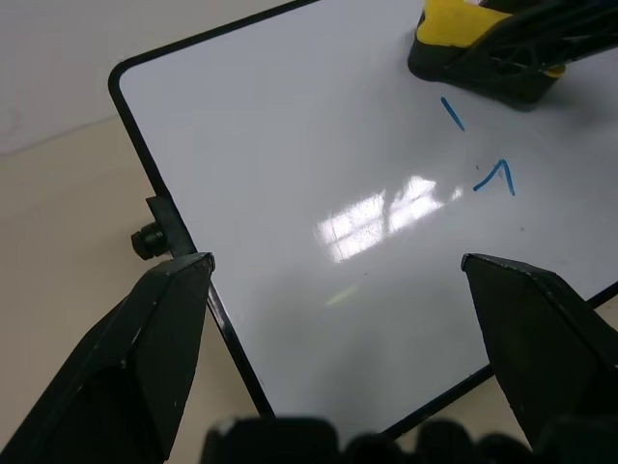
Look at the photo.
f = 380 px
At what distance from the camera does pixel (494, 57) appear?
6.5 in
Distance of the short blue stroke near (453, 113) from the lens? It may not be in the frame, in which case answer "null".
7.1 in
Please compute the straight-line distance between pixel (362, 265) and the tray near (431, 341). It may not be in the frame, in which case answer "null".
null
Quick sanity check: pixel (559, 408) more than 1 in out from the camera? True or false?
true
